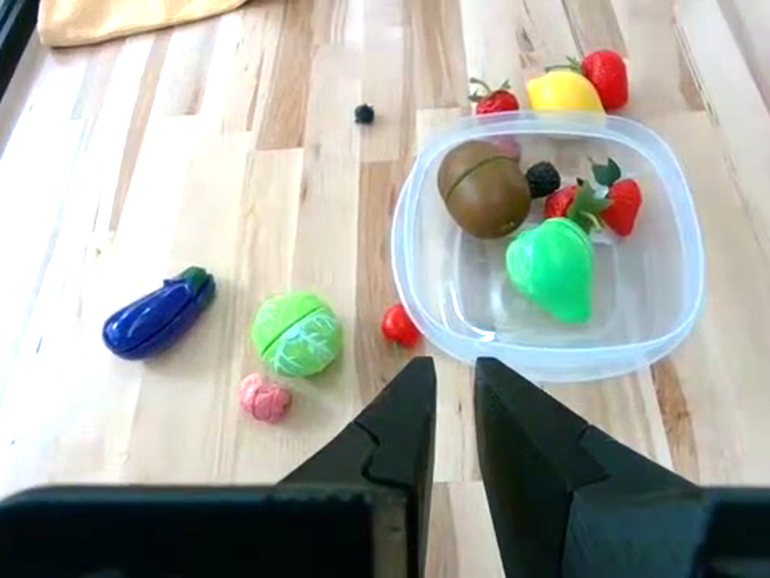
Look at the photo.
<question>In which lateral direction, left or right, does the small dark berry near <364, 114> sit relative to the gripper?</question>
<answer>Left.</answer>
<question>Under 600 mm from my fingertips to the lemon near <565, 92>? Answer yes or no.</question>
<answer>Yes.</answer>
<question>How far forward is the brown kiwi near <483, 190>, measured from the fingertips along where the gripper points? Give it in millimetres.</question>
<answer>Approx. 230 mm.</answer>
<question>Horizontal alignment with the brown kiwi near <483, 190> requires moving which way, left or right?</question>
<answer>Right.</answer>
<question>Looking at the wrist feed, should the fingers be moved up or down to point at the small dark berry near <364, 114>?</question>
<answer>Up.</answer>
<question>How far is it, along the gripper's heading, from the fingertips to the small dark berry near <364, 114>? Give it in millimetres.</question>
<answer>Approx. 323 mm.</answer>
